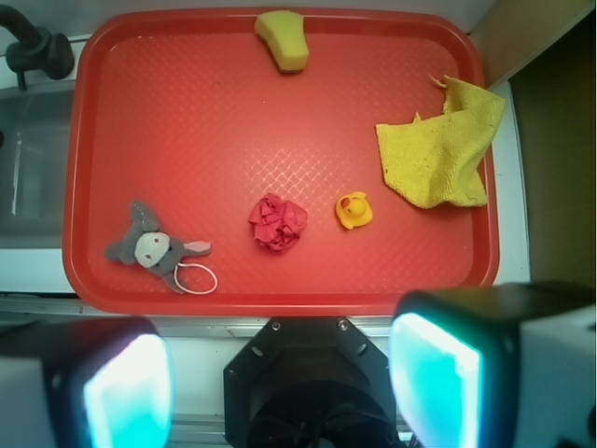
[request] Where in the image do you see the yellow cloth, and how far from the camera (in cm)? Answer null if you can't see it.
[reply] (436, 148), 29.5 cm
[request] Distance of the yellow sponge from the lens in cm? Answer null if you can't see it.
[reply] About 29.9 cm.
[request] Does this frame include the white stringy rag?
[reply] Nope.
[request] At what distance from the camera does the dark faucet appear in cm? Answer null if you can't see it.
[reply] About 28.3 cm.
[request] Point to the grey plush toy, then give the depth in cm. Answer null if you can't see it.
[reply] (148, 246), 28.1 cm
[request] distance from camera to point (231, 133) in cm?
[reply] About 31.3 cm.
